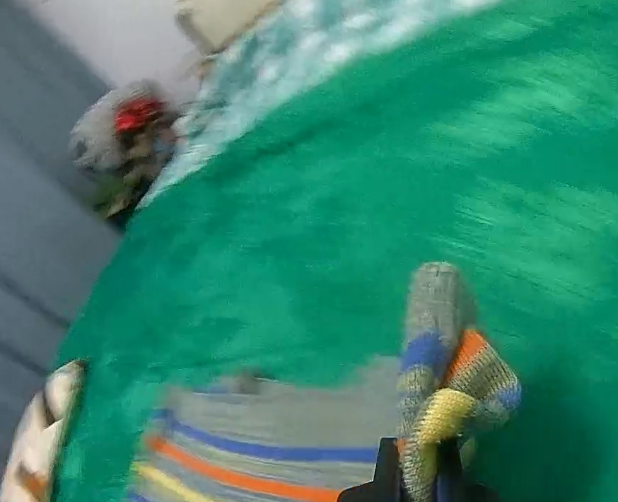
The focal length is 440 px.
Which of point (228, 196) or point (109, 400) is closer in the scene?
point (109, 400)

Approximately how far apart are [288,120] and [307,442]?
2.224 ft

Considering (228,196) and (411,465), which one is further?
(228,196)

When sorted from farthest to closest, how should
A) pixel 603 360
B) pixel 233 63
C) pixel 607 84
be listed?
pixel 233 63 > pixel 607 84 > pixel 603 360

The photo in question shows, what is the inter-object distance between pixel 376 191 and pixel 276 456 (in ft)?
0.811

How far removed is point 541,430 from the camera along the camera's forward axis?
0.536 feet

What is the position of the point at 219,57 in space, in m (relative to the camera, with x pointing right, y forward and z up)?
(-0.374, 1.553, 0.750)

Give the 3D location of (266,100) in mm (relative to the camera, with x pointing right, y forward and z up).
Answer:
(-132, 1153, 414)

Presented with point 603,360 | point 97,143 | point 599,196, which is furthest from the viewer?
point 97,143

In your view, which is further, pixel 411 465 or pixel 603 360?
pixel 603 360

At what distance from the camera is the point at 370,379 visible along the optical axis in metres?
0.257

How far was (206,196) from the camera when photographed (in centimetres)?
88.6

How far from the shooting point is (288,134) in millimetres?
758

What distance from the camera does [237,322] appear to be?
1.430ft

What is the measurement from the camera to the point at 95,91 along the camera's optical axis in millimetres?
2248

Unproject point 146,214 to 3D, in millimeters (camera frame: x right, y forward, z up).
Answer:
(-537, 1362, 136)

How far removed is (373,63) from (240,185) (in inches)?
12.57

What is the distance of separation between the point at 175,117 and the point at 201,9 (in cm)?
76.0

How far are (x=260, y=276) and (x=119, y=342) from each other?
426 mm

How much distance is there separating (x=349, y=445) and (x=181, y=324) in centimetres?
36.8

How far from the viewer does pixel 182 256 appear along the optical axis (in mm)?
735

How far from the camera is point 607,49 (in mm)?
311

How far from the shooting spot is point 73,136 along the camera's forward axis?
2.061 m
